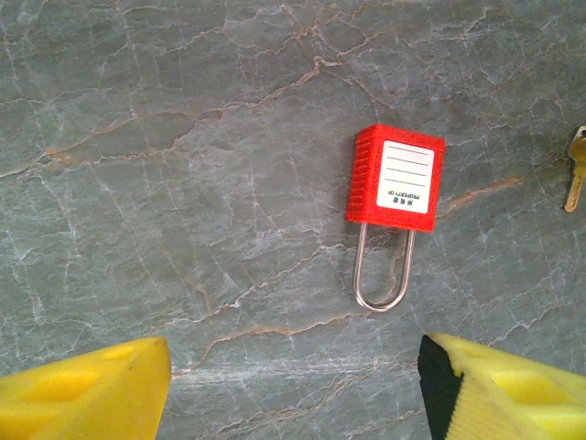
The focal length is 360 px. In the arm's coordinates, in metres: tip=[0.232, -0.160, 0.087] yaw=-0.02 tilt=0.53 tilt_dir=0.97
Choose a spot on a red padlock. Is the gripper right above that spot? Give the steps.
Red padlock: at (394, 179)
Spot straight below the gripper: (244, 294)
Gap right in the image ≈ 0.066 m
Gap up in the image ≈ 0.052 m
Image right, in the arm's axes = (cos(yaw), sin(yaw)) = (cos(-0.02), sin(-0.02)) = (1.000, -0.020)
Image up, in the arm's axes = (-sin(yaw), cos(yaw)) = (0.020, 1.000)
Move = gap right · image right + gap up · image up = 0.066 · (1.000, -0.020) + 0.052 · (0.020, 1.000) = (0.067, 0.051) m
Target = tip + move = (0.232, -0.160) + (0.067, 0.051) = (0.299, -0.109) m
Length of the move = √(0.067² + 0.051²) = 0.084 m
Lined up (within 0.02 m)? 0.084 ≥ 0.02, so no
